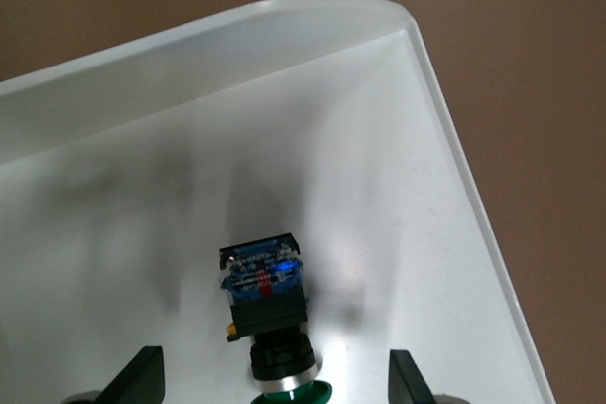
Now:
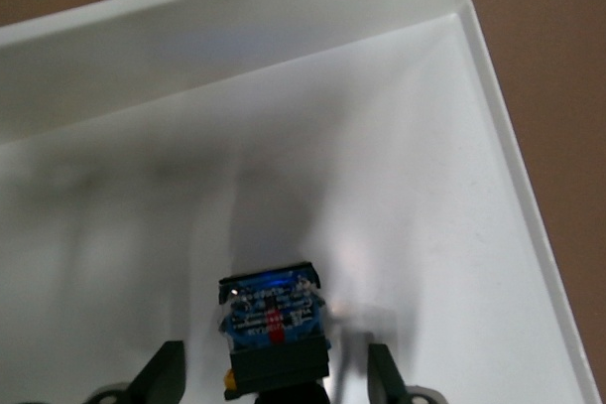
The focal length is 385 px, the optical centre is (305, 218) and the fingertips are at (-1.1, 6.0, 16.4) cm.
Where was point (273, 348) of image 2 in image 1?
[263, 299]
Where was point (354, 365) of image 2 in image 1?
[332, 318]
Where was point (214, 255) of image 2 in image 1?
[214, 234]
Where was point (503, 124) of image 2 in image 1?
[445, 119]
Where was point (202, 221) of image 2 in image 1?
[203, 207]
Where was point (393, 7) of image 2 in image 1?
[351, 27]
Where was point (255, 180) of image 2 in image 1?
[245, 171]
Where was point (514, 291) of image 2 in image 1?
[461, 254]
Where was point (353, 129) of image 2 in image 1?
[324, 127]
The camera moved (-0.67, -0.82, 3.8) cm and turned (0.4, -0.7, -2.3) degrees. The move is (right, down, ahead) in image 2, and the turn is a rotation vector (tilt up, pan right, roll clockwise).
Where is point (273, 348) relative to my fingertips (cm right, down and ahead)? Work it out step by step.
Same point in image 1: (263, 299)
Lens distortion: small
Without the rotation = (263, 299) rotated by (-0.4, 0.7, 2.3) degrees = (264, 300)
Shift in y = 300 - 348 = -48 px
Pixels from centre = 300 - 218 = 82 px
Depth = (focal length · move down - pixels from centre · move ahead) / shift = (385 · (-0.82) - 82 · 3.8) / (-48) = (-315.7 - 311.6) / (-48) = -627.3 / (-48) = 13.1 cm
Right of the camera = (x - centre x) · depth / focal length = (273 - 305) · 13.1 / 385 = -1.1 cm
Down from the camera = (y - centre y) · depth / focal length = (348 - 218) · 13.1 / 385 = 4.4 cm
From the fingertips = (right, down, depth) - fingertips = (-1.1, 4.4, 13.1) - (-1.1, 6.0, 16.4) = (0.0, -1.6, -3.3) cm
If I closed now, would that point be between the fingertips? no
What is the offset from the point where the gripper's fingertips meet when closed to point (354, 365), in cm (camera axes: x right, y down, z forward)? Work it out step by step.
Same point in image 1: (332, 318)
Lens distortion: small
Without the rotation = (332, 318) rotated by (-0.4, 0.7, 2.3) degrees = (333, 322)
Shift in y = 322 - 365 = -43 px
Pixels from centre = 322 - 218 = 104 px
Depth = (focal length · move down - pixels from centre · move ahead) / shift = (385 · (-0.82) - 104 · 3.8) / (-43) = (-315.7 - 395.2) / (-43) = -710.9 / (-43) = 16.5 cm
Right of the camera = (x - centre x) · depth / focal length = (354 - 305) · 16.5 / 385 = 2.1 cm
Down from the camera = (y - centre y) · depth / focal length = (365 - 218) · 16.5 / 385 = 6.3 cm
From the fingertips = (right, down, depth) - fingertips = (2.1, 6.3, 16.5) - (-1.1, 6.0, 16.4) = (3.2, 0.3, 0.1) cm
If I closed now, would that point be between the fingertips? maybe
